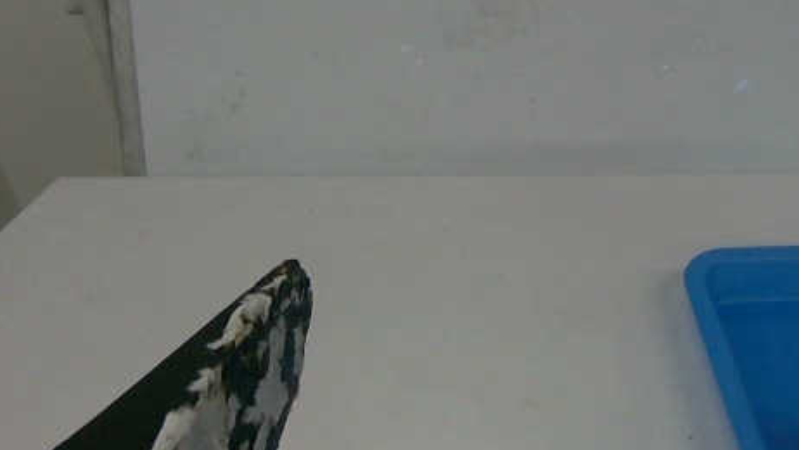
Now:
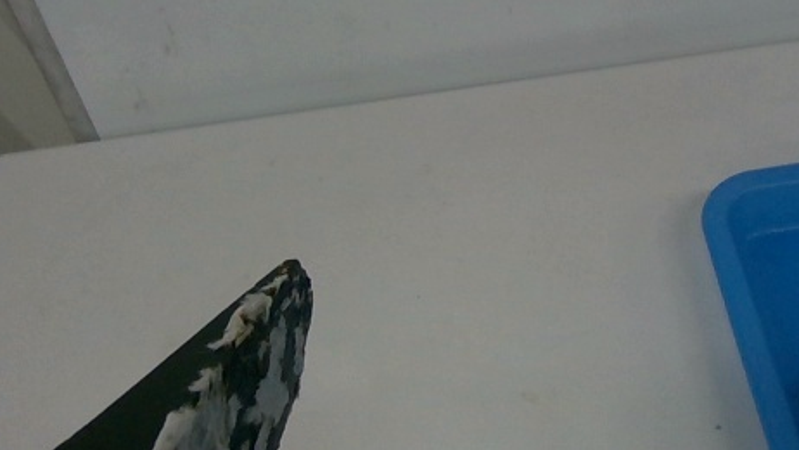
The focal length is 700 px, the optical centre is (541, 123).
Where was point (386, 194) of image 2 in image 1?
[411, 245]
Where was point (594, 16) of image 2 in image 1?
[598, 132]
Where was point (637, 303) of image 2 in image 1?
[625, 344]
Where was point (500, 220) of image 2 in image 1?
[511, 274]
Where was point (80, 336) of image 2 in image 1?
[125, 325]
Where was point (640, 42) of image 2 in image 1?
[633, 159]
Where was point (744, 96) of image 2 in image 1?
[718, 206]
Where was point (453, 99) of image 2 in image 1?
[474, 182]
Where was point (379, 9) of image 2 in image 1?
[423, 101]
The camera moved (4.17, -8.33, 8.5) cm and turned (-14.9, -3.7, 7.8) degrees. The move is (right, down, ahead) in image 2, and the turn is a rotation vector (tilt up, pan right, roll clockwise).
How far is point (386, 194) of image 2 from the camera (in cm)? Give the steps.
In image 1: (411, 245)
Lens distortion: small
Corrected for the turn = (411, 245) rotated by (14.9, 3.7, -7.8) degrees = (464, 75)
Disparity in y = 75 − 194 = -119 px
Pixels from centre = 75 − 123 = -48 px
Depth = (focal length × move down − pixels from centre × move ahead) / disparity = (700 × (-8.33) − (-48) × 8.5) / (-119) = (-5831 − (-408)) / (-119) = -5423 / (-119) = 45.6 cm
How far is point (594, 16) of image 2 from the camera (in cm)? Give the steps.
In image 1: (598, 132)
Lens distortion: small
Corrected for the turn = (598, 132) rotated by (14.9, 3.7, -7.8) degrees = (635, -65)
Disparity in y = -65 − 16 = -81 px
Pixels from centre = -65 − 123 = -188 px
Depth = (focal length × move down − pixels from centre × move ahead) / disparity = (700 × (-8.33) − (-188) × 8.5) / (-81) = (-5831 − (-1598)) / (-81) = -4233 / (-81) = 52.3 cm
